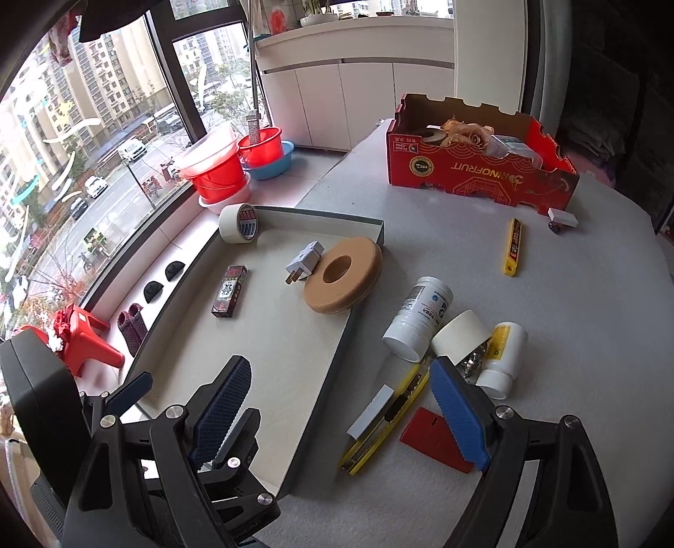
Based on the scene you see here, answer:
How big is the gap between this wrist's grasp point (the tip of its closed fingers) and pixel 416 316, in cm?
9.7

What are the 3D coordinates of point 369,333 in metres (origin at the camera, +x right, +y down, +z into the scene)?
(0.028, 0.042, 0.242)

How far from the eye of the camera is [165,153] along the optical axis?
1095 mm

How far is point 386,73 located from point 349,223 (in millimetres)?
1081

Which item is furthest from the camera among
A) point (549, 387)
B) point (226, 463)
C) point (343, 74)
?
point (343, 74)

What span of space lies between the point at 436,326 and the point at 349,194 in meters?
0.245

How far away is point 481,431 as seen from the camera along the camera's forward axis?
0.064m

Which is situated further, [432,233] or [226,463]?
[432,233]

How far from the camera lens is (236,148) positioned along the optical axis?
1.128 meters

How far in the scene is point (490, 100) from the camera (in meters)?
0.644

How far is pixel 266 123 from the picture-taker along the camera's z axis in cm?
151.1

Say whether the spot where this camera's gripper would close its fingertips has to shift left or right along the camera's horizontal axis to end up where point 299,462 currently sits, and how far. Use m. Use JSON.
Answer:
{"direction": "left", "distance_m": 0.033}

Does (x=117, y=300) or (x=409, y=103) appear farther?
(x=117, y=300)

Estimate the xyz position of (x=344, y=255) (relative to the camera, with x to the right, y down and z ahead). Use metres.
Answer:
(0.005, -0.031, 0.245)

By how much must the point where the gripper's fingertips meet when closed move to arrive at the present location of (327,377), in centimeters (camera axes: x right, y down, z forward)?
(-1.1, 3.1, 6.0)

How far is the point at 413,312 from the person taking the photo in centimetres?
20.6

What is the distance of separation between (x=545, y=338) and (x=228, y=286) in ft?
1.152

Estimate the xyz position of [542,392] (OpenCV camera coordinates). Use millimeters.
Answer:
(192, 98, 176)

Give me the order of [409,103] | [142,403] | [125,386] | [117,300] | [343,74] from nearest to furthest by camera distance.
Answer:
[125,386], [142,403], [409,103], [343,74], [117,300]

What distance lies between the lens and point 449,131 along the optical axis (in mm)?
404

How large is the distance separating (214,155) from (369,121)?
0.793 meters

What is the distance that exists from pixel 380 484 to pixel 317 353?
13.2 cm

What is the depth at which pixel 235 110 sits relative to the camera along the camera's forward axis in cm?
128.6

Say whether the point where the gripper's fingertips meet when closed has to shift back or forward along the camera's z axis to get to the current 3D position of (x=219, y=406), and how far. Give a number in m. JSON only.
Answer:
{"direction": "back", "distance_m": 0.050}

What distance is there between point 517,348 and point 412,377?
9.5 cm

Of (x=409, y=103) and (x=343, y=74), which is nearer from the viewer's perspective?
(x=409, y=103)

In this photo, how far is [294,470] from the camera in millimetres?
163
